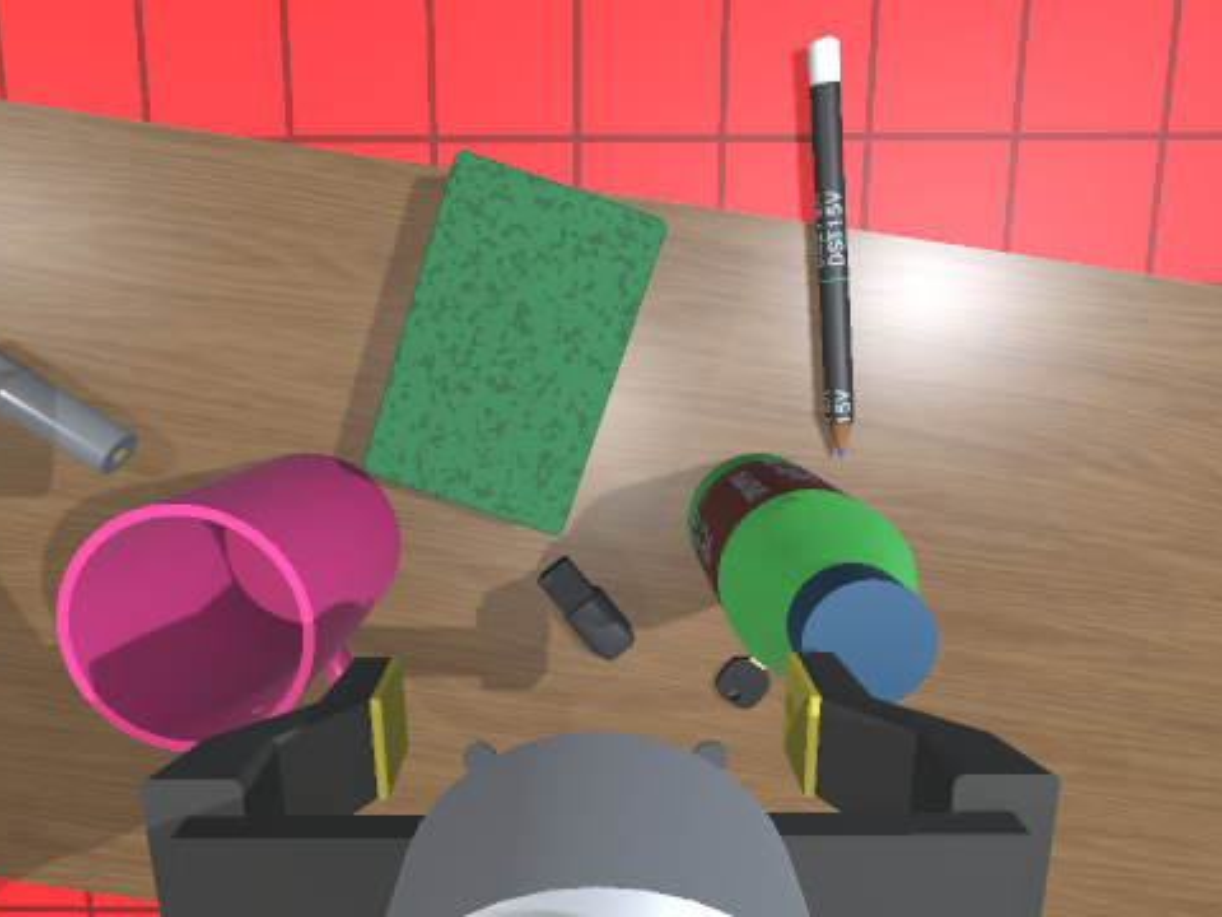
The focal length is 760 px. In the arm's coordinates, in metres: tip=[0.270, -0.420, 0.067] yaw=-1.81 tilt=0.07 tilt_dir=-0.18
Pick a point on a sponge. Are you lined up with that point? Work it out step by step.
Sponge: pixel (512, 342)
Spot straight below the gripper: (593, 550)
Gap right in the picture ≈ -0.024 m
Gap up in the picture ≈ 0.078 m
Picture right, in the arm's axes = (cos(yaw), sin(yaw)) = (cos(-1.81), sin(-1.81)) = (-0.237, -0.972)
Picture up, in the arm's axes = (-sin(yaw), cos(yaw)) = (0.972, -0.237)
Move = gap right · picture right + gap up · picture up = -0.024 · (-0.237, -0.972) + 0.078 · (0.972, -0.237) = (0.082, 0.005) m
Target = tip + move = (0.270, -0.420) + (0.082, 0.005) = (0.352, -0.415) m
Distance to move = √(0.082² + 0.005²) = 0.082 m
Lined up (within 0.02 m)? 0.082 ≥ 0.02, so no
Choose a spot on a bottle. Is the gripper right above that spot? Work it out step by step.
Bottle: pixel (810, 574)
Spot straight below the gripper: (593, 550)
Gap right in the picture ≈ 0.052 m
Gap up in the picture ≈ 0.022 m (measured in the arm's xy plane; from this camera angle, the point appears below the landing spot)
Picture right, in the arm's axes = (cos(yaw), sin(yaw)) = (cos(-1.81), sin(-1.81)) = (-0.237, -0.972)
Picture up, in the arm's axes = (-sin(yaw), cos(yaw)) = (0.972, -0.237)
Move = gap right · picture right + gap up · picture up = 0.052 · (-0.237, -0.972) + 0.022 · (0.972, -0.237) = (0.009, -0.056) m
Target = tip + move = (0.270, -0.420) + (0.009, -0.056) = (0.279, -0.476) m
Distance to move = √(0.009² + (-0.056)²) = 0.057 m
Lined up (within 0.02 m)? 0.057 ≥ 0.02, so no
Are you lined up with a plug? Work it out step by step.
Plug: pixel (586, 610)
Spot straight below the gripper: (593, 550)
Gap right in the picture ≈ -0.003 m
Gap up in the picture ≈ -0.019 m
Picture right, in the arm's axes = (cos(yaw), sin(yaw)) = (cos(-1.81), sin(-1.81)) = (-0.237, -0.972)
Picture up, in the arm's axes = (-sin(yaw), cos(yaw)) = (0.972, -0.237)
Move = gap right · picture right + gap up · picture up = -0.003 · (-0.237, -0.972) + (-0.019) · (0.972, -0.237) = (-0.018, 0.007) m
Target = tip + move = (0.270, -0.420) + (-0.018, 0.007) = (0.252, -0.413) m
Distance to move = √((-0.018)² + 0.007²) = 0.019 m
Lined up (within 0.02 m)? 0.019 < 0.02, so yes
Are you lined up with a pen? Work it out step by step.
Pen: pixel (831, 238)
Spot straight below the gripper: (593, 550)
Gap right in the picture ≈ 0.083 m
Gap up in the picture ≈ 0.112 m
Picture right, in the arm's axes = (cos(yaw), sin(yaw)) = (cos(-1.81), sin(-1.81)) = (-0.237, -0.972)
Picture up, in the arm's axes = (-sin(yaw), cos(yaw)) = (0.972, -0.237)
Move = gap right · picture right + gap up · picture up = 0.083 · (-0.237, -0.972) + 0.112 · (0.972, -0.237) = (0.089, -0.107) m
Target = tip + move = (0.270, -0.420) + (0.089, -0.107) = (0.359, -0.527) m
Distance to move = √(0.089² + (-0.107)²) = 0.139 m
Lined up (within 0.02 m)? 0.139 ≥ 0.02, so no
